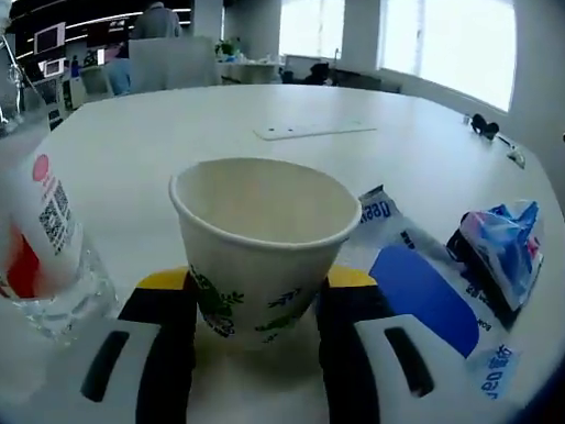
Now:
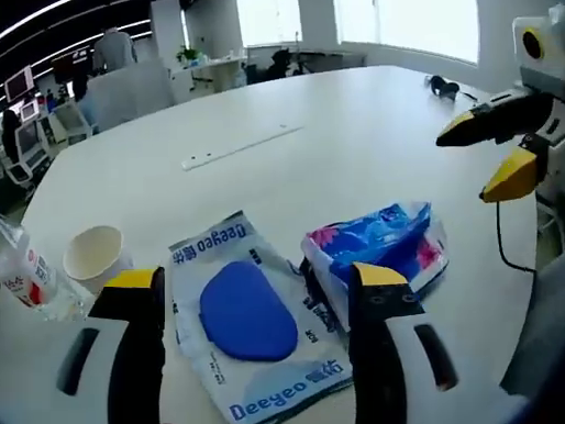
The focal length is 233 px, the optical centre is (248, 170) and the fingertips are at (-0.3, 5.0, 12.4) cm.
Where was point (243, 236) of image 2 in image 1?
[388, 216]
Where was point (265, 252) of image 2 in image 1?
[418, 235]
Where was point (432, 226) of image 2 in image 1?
[535, 223]
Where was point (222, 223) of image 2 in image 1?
[366, 196]
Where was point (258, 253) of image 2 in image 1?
[411, 236]
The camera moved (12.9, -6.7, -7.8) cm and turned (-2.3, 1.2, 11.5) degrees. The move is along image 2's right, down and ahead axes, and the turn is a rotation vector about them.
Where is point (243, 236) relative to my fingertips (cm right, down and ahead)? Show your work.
Match in image 1: (388, 216)
Lens distortion: too large to triangulate
Estimated depth ≈ 25.5 cm
Right of the camera ≈ -0.5 cm
Down from the camera ≈ 7.5 cm
From the fingertips = (right, down, depth) - fingertips = (-0.5, 7.5, 25.5) - (-0.3, 5.0, 12.4) = (-0.2, 2.5, 13.1) cm
Would closing now pinch that exact spot? no
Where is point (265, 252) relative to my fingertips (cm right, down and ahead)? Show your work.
Match in image 1: (418, 235)
Lens distortion: too large to triangulate
Estimated depth ≈ 23.6 cm
Right of the camera ≈ 1.8 cm
Down from the camera ≈ 8.7 cm
From the fingertips = (right, down, depth) - fingertips = (1.8, 8.7, 23.6) - (-0.3, 5.0, 12.4) = (2.1, 3.7, 11.2) cm
Would closing now pinch that exact spot? no
